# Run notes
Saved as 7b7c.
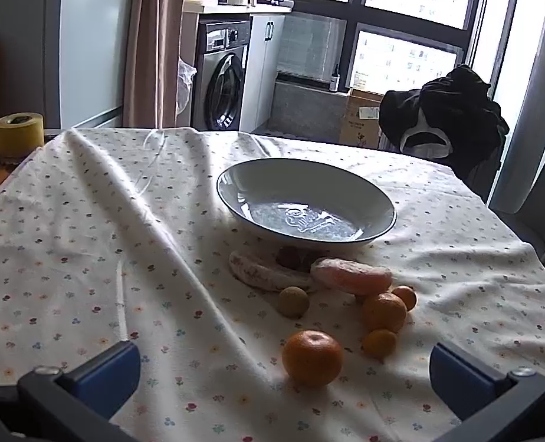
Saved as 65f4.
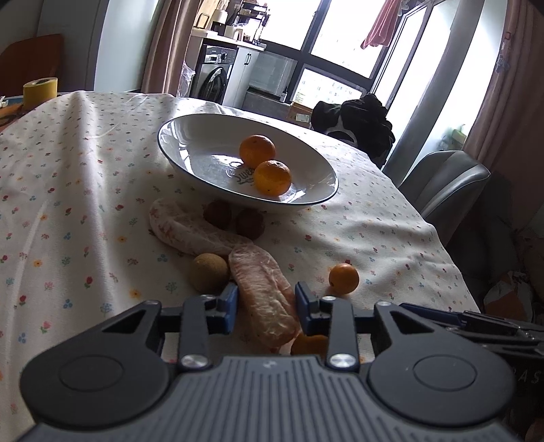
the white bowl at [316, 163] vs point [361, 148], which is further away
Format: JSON {"value": "point [361, 148]"}
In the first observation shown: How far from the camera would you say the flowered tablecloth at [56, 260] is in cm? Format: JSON {"value_cm": 38.7}
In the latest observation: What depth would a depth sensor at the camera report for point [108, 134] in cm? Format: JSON {"value_cm": 27.2}
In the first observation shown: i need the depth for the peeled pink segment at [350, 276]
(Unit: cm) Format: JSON {"value_cm": 37.4}
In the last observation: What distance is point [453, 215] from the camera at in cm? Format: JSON {"value_cm": 100.1}
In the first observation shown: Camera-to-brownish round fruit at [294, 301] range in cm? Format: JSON {"value_cm": 36.5}
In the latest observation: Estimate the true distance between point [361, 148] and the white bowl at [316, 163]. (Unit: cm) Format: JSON {"value_cm": 98.2}
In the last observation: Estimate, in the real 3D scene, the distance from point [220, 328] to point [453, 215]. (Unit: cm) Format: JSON {"value_cm": 130.4}
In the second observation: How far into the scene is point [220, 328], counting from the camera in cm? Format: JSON {"value_cm": 9.5}
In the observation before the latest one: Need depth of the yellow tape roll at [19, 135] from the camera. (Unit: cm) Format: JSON {"value_cm": 57.6}
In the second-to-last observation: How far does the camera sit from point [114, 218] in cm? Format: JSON {"value_cm": 46.4}
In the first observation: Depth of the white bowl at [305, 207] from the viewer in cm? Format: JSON {"value_cm": 53.8}
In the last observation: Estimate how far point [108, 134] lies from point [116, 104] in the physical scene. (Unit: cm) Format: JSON {"value_cm": 15.1}
